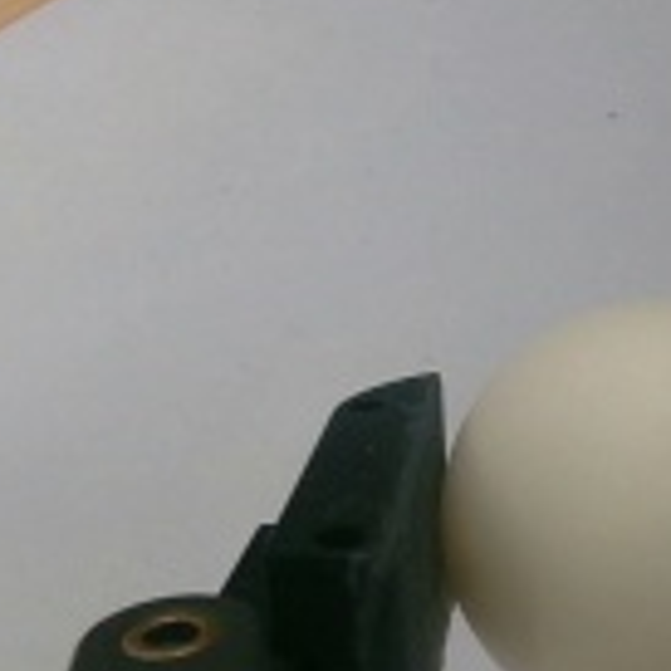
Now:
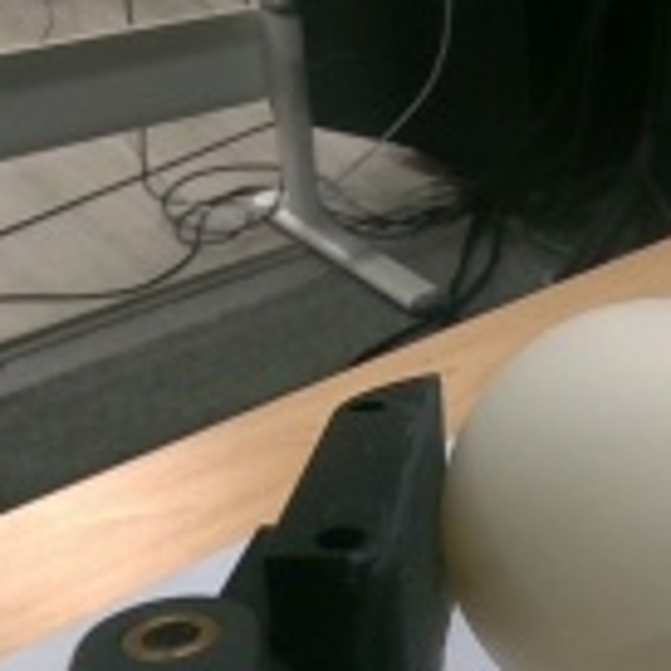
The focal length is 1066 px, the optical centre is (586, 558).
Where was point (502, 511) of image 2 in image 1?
moved
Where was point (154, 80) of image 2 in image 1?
out of view
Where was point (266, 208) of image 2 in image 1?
out of view
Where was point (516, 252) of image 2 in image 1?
out of view
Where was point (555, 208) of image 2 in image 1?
out of view
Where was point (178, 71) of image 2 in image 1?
out of view
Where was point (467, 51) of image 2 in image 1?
out of view
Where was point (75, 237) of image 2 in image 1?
out of view
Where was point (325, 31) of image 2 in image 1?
out of view
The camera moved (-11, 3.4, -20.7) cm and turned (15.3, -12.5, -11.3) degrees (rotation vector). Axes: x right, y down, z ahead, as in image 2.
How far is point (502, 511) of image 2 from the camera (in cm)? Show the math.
Match in image 1: it moved, so can't triangulate
Depth ≈ 10.3 cm
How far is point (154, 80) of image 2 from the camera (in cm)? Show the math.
Match in image 1: out of view, so can't triangulate
Depth ≈ 172.8 cm
